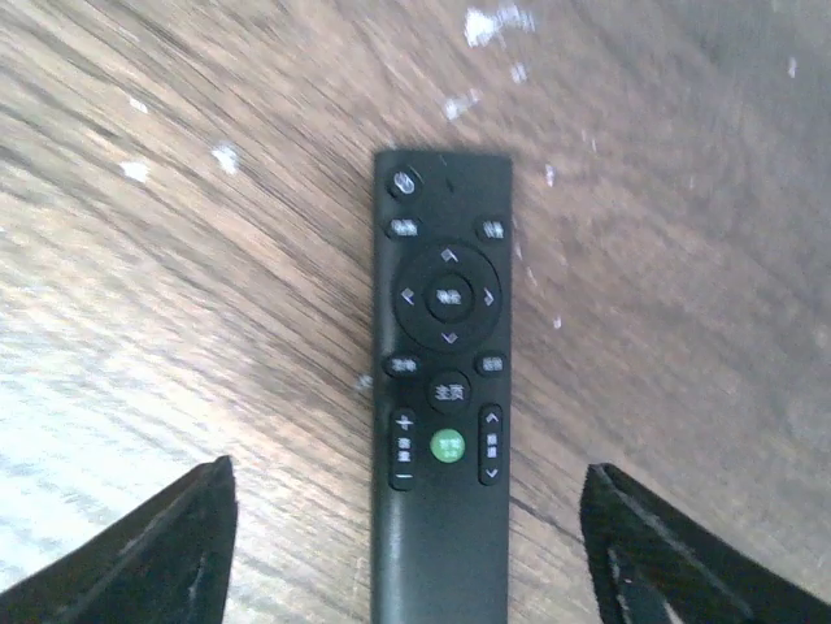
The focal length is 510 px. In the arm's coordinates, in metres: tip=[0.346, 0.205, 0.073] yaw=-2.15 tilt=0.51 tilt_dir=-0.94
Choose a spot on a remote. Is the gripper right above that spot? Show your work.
Remote: at (444, 390)
Going straight down, the gripper lands at: (392, 448)
Error right in the picture ≈ 0.013 m
Error up in the picture ≈ 0.015 m
Picture right, in the arm's axes = (cos(yaw), sin(yaw)) = (cos(-2.15), sin(-2.15)) = (-0.547, -0.837)
Picture up, in the arm's axes = (-sin(yaw), cos(yaw)) = (0.837, -0.547)
Move = error right · picture right + error up · picture up = 0.013 · (-0.547, -0.837) + 0.015 · (0.837, -0.547) = (0.005, -0.019) m
Goal = tip + move = (0.346, 0.205) + (0.005, -0.019) = (0.351, 0.186) m
Distance to move = √(0.005² + (-0.019)²) = 0.01965 m
Lined up (within 0.02 m)? 0.01965 < 0.02, so yes
